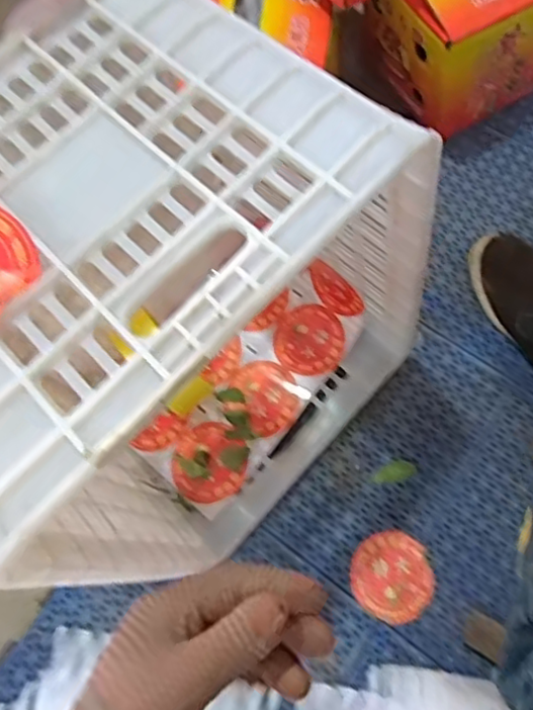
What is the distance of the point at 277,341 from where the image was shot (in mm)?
822

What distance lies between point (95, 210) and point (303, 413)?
457 mm

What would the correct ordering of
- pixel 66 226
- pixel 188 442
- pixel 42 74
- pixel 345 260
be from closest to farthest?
pixel 66 226, pixel 42 74, pixel 345 260, pixel 188 442

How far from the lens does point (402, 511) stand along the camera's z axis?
2.540 feet

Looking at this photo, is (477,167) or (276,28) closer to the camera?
(276,28)

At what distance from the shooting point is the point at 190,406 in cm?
81.1

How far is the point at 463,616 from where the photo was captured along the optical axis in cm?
73.8

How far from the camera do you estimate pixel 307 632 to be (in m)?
0.354

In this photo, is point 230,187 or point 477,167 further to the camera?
point 477,167

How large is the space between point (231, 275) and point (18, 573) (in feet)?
0.601

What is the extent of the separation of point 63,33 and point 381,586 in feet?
2.076

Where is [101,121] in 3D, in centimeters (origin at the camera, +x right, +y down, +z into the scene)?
(-10.8, -15.4, 41.3)

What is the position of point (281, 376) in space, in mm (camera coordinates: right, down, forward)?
(21, 21, 812)

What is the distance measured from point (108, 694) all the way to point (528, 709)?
28.0cm

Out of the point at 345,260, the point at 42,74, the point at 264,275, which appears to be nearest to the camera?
the point at 264,275

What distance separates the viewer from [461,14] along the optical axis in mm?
679

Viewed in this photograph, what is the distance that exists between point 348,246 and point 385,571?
36.9cm

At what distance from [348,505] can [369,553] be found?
55 mm

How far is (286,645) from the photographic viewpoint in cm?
36.3

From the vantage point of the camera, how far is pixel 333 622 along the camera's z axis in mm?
754

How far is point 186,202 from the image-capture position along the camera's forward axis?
1.280 ft

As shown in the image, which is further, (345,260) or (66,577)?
(345,260)

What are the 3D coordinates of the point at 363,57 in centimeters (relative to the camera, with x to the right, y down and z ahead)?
(14.5, -44.7, 90.3)
